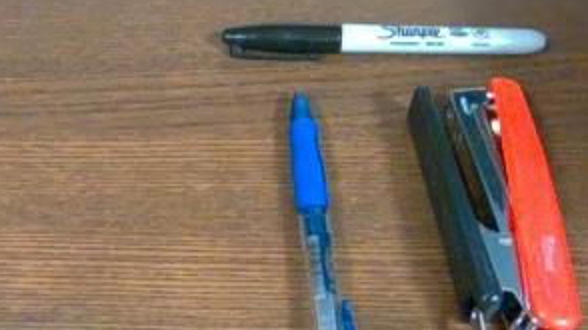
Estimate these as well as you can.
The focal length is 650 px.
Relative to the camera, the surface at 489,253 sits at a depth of 22.1 cm.
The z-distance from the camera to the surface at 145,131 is 26.0 cm.
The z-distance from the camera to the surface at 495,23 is 31.5 cm.
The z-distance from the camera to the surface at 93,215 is 23.4 cm.
